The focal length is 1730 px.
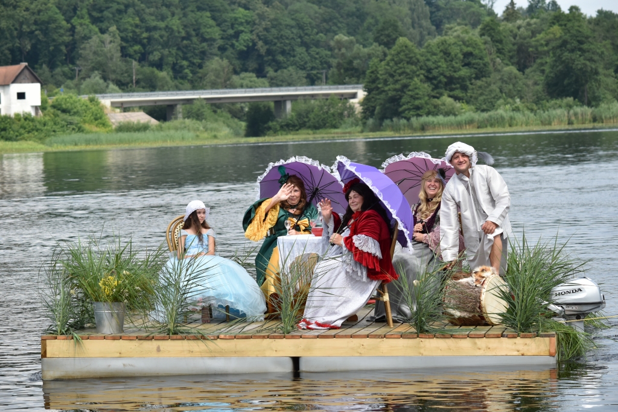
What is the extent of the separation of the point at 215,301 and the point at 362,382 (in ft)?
6.79

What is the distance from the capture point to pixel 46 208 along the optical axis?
45.9 m

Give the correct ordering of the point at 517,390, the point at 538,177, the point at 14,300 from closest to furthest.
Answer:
the point at 517,390 < the point at 14,300 < the point at 538,177

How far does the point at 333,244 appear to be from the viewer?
15057mm

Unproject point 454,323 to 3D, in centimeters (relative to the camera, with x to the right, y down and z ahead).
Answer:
(124, 100, 1476)

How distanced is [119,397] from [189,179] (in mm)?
49835

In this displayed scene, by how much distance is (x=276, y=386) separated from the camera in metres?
14.0

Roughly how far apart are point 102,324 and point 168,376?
803 mm

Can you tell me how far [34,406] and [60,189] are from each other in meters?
45.6

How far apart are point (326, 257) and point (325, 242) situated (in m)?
0.30

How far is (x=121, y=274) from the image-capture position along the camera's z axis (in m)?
15.0

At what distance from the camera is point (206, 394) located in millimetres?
13624

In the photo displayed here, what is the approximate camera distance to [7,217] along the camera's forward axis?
4186cm

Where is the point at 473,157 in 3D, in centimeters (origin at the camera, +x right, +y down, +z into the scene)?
(148, -43, 1556)

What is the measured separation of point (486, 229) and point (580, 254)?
10.7 meters

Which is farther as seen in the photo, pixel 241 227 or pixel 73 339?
pixel 241 227

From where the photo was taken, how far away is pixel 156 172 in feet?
237

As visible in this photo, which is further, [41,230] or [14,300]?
[41,230]

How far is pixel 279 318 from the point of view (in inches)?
621

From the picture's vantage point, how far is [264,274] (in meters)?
16.2

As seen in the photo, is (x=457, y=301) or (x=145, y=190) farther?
(x=145, y=190)

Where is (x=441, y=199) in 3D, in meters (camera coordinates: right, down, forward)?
(1.21, -0.06, 15.84)

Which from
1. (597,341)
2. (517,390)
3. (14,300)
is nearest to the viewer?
(517,390)
